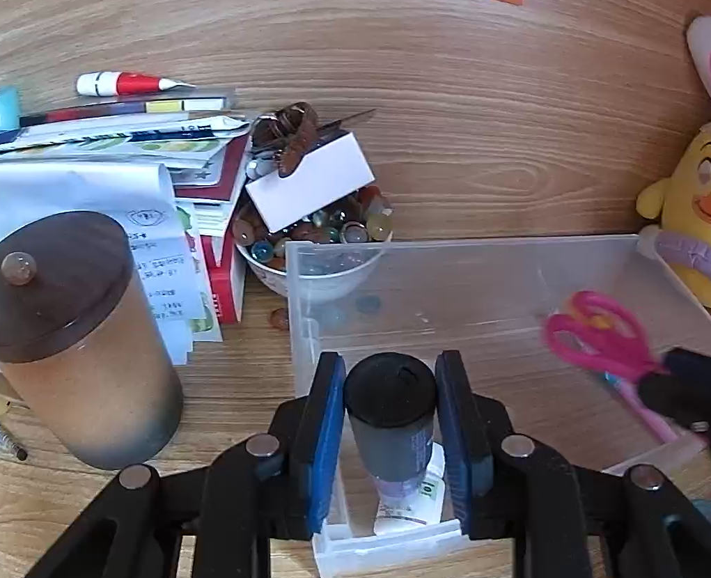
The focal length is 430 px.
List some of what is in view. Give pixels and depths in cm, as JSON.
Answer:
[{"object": "black bottle", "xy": [391, 414], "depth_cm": 10.7}]

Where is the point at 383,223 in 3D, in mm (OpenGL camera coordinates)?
(19, 44, -285)

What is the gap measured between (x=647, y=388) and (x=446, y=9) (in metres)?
0.267

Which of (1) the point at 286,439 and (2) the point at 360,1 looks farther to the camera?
(2) the point at 360,1

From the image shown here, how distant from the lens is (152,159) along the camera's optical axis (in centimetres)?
16.2

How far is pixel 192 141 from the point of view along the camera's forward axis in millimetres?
187

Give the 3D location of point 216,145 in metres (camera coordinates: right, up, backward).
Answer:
(-0.067, 0.066, -0.187)

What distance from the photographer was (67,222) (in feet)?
0.564

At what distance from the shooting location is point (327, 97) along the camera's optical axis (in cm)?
28.5

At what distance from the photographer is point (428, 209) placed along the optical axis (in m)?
0.357

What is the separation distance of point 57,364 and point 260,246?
0.490 ft

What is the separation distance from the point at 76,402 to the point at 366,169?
0.202 m

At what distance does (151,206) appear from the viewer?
18.3 centimetres

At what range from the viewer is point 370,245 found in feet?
0.791

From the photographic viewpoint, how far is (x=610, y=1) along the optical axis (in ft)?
0.781

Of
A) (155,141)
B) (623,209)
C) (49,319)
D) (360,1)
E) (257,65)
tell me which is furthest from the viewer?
(623,209)

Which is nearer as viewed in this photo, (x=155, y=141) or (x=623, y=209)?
(x=155, y=141)

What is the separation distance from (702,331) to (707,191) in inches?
6.14
